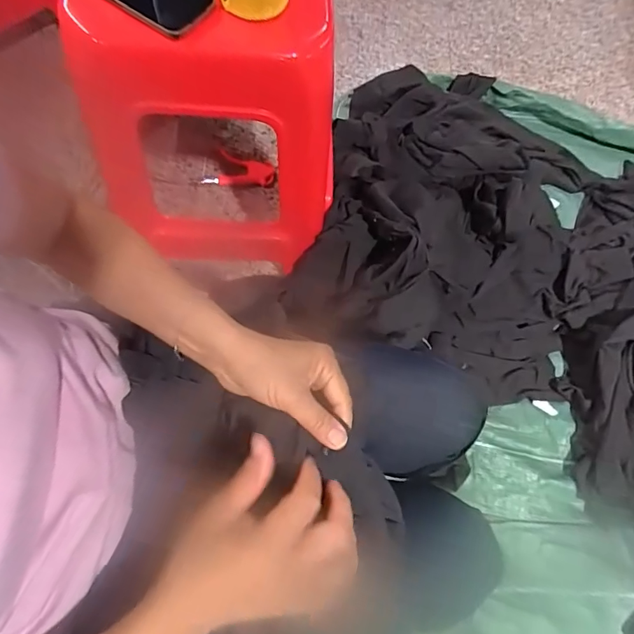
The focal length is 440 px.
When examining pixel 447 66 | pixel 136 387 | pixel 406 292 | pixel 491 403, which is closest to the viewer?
pixel 136 387

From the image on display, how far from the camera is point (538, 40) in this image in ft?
3.994

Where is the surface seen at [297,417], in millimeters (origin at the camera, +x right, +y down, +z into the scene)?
(-15, 78, 345)

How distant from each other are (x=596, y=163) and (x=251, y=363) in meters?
1.171

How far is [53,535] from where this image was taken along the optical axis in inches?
12.26

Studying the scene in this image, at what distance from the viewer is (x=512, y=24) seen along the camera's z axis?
3.939 feet

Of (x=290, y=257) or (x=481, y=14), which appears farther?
(x=481, y=14)

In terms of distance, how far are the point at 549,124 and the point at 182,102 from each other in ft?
3.149

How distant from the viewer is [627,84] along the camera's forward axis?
1.195 metres

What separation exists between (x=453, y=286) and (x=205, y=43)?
0.571 m

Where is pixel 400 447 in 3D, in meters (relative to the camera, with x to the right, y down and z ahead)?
(0.088, 0.139, 0.473)

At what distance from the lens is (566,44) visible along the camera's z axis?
3.952 feet

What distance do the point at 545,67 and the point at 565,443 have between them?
97.9 centimetres

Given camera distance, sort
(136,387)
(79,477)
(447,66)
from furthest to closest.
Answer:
(447,66) → (136,387) → (79,477)

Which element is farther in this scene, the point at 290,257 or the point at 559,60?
the point at 559,60

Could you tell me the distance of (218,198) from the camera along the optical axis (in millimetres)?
960

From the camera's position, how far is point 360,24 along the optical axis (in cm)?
111.9

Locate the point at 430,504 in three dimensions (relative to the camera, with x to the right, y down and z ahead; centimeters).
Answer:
(13.3, 22.0, 52.2)

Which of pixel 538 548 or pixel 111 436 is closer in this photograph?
pixel 111 436

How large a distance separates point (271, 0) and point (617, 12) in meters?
1.348

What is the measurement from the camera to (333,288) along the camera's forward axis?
805 millimetres

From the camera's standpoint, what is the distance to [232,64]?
1.634ft

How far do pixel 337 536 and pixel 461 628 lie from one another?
0.641 meters
